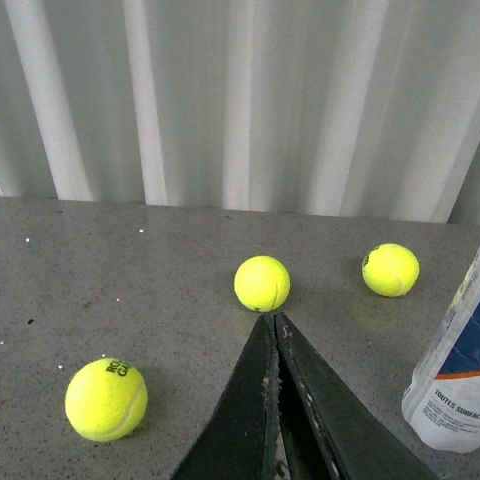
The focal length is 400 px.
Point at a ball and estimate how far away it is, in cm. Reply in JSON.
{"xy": [105, 400], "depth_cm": 31.5}
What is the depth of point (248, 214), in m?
0.685
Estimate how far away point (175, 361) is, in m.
0.419
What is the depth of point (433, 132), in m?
0.601
